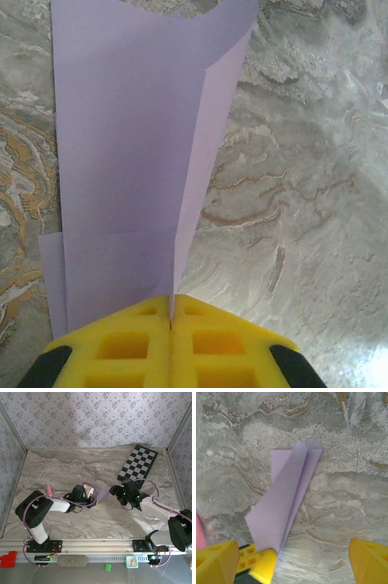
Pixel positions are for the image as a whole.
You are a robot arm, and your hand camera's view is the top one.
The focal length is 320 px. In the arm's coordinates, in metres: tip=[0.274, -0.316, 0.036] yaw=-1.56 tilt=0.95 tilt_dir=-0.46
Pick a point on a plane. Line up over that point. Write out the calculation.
Plane: at (132, 145)
Where the gripper would land: (137, 313)
Gap right in the image ≈ -0.006 m
Gap up in the image ≈ 0.062 m
Image right, in the arm's axes = (cos(yaw), sin(yaw)) = (cos(-1.56), sin(-1.56)) = (0.011, -1.000)
Image up, in the arm's axes = (-sin(yaw), cos(yaw)) = (1.000, 0.011)
Move = gap right * image right + gap up * image up = -0.006 * (0.011, -1.000) + 0.062 * (1.000, 0.011) = (0.062, 0.007) m
Goal = tip + move = (0.274, -0.316) + (0.062, 0.007) = (0.336, -0.309) m
Length of the move = sqrt(0.062^2 + 0.007^2) = 0.062 m
Already lined up (within 0.02 m)? 0.062 >= 0.02, so no
